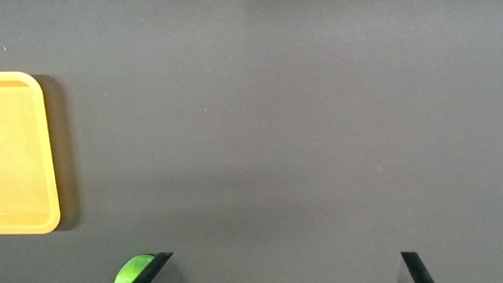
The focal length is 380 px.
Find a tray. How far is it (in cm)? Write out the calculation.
Position in the image: (37, 213)
Edges: (27, 74), (27, 234)
Apparent size = 234 - 74 = 160 px
True size: about 26.9 cm
Depth = focal length * true size / apparent size = 380 * 26.9 / 160 = 63.9 cm
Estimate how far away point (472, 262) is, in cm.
62.5
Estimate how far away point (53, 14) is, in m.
0.58
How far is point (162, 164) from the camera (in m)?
0.62
